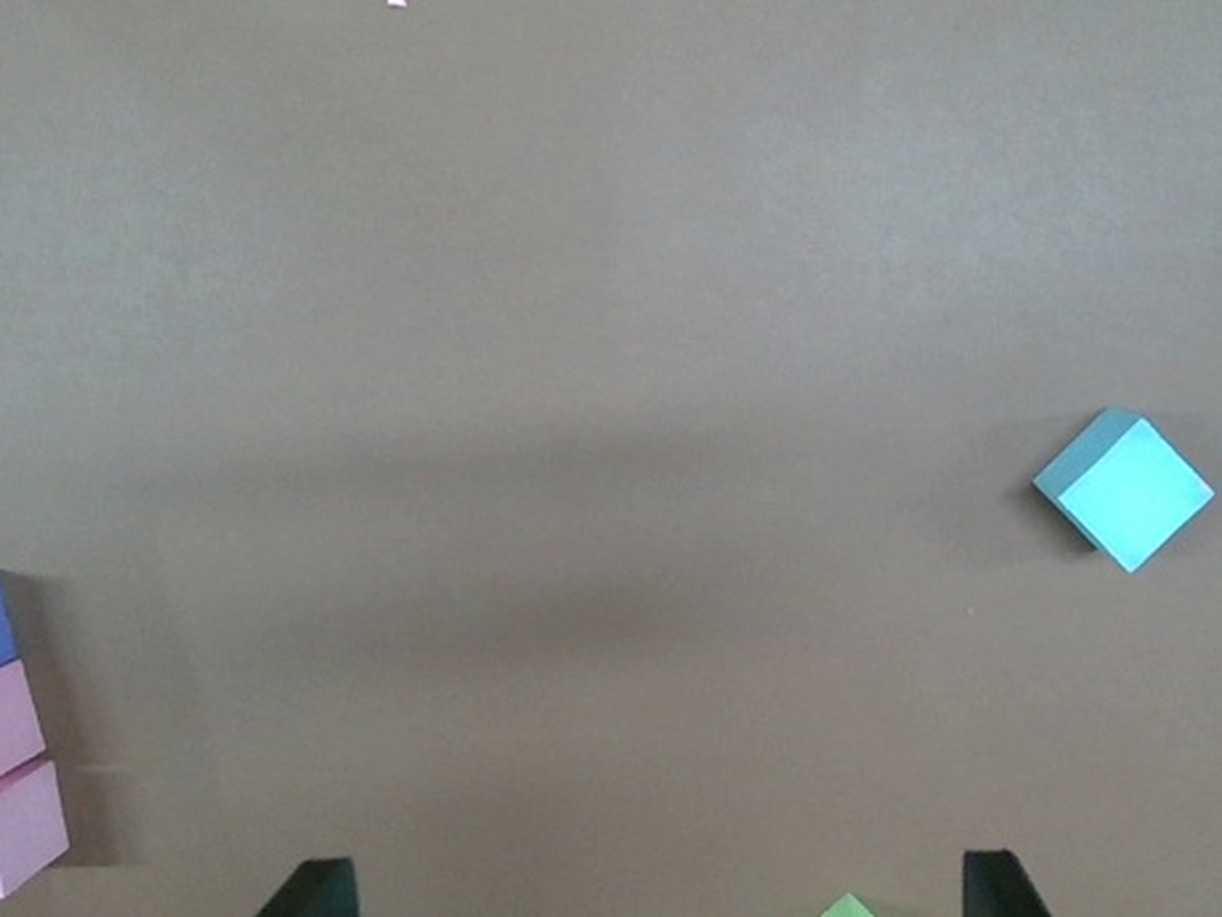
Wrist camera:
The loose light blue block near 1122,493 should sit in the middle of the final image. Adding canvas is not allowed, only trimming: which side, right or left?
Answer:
left
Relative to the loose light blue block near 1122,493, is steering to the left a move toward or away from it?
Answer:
away from
